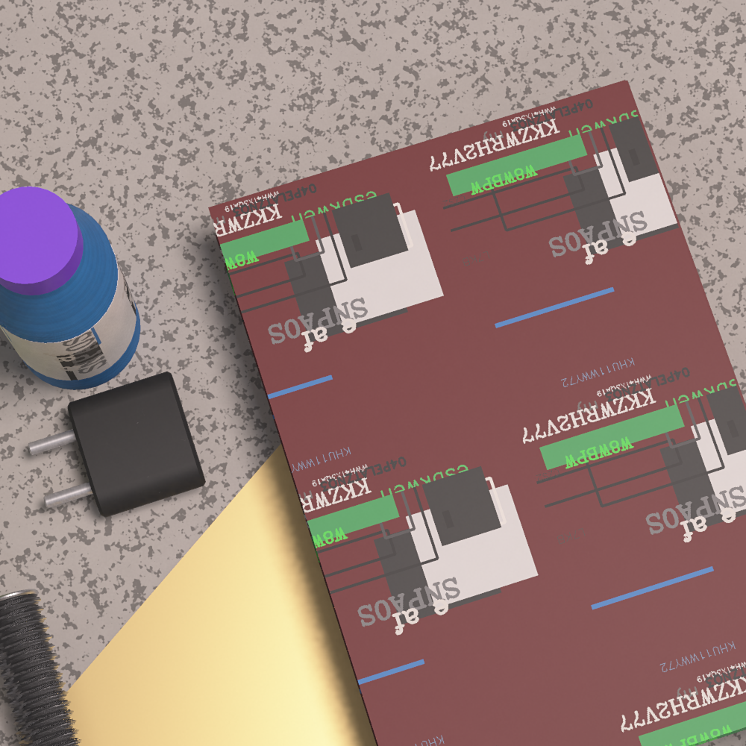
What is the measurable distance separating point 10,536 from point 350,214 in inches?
6.21

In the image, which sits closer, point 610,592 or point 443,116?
point 610,592

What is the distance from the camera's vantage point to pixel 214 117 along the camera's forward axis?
0.797m

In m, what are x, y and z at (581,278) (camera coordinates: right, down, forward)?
(0.069, -0.031, 0.748)

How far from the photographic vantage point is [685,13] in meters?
0.805

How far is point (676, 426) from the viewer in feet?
2.416

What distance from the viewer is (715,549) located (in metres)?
0.727

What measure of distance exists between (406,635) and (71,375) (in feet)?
0.466

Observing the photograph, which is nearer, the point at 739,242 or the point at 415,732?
the point at 415,732

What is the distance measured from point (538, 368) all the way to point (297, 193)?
0.100 metres

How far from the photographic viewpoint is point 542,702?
2.351 feet

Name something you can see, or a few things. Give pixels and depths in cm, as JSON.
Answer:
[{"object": "charger", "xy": [129, 446], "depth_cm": 75.4}]

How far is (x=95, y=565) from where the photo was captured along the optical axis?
2.497ft

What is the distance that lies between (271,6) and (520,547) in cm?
21.9

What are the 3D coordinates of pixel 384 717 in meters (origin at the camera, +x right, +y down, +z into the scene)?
(0.004, 0.109, 0.716)

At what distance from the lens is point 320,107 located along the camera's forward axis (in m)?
0.798

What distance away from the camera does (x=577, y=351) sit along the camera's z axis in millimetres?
742
